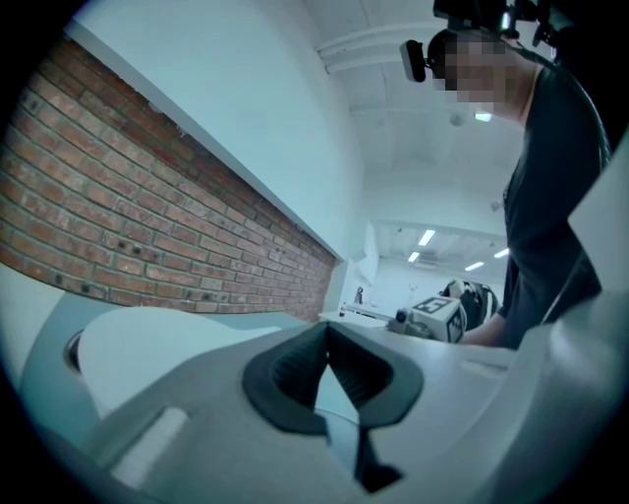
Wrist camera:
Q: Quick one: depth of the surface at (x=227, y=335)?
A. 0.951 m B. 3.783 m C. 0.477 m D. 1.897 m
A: C
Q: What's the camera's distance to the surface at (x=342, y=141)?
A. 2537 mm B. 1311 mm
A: B
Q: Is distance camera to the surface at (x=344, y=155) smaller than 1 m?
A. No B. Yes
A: A
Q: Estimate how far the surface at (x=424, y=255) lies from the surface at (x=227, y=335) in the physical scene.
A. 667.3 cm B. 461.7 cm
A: A
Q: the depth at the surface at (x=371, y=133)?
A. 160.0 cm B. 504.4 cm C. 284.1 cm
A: A
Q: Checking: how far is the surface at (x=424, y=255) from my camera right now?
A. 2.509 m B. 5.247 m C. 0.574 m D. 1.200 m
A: B
